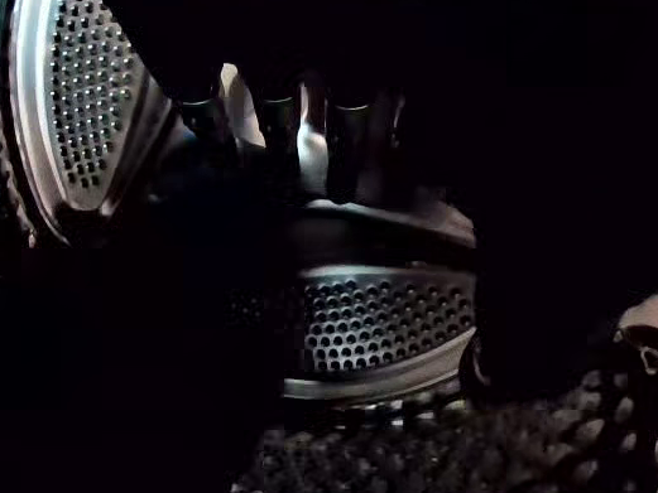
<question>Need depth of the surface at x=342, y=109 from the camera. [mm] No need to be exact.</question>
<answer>Roughly 107 mm.</answer>
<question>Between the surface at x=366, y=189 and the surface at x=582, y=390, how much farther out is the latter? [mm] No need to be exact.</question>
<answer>26 mm, approximately.</answer>
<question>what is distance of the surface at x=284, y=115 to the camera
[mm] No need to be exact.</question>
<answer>Depth: 128 mm.</answer>
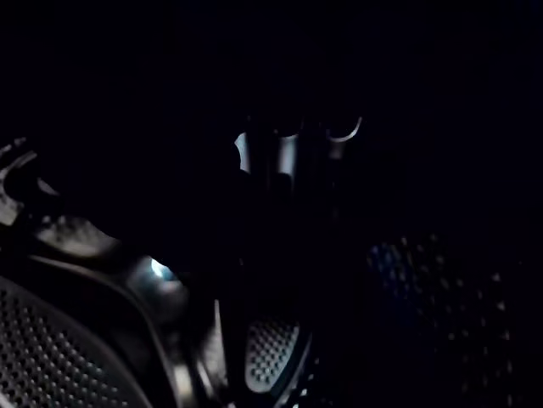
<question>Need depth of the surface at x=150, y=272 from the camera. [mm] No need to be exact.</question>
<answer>Roughly 62 mm.</answer>
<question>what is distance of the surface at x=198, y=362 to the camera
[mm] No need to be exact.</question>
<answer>Depth: 62 mm.</answer>
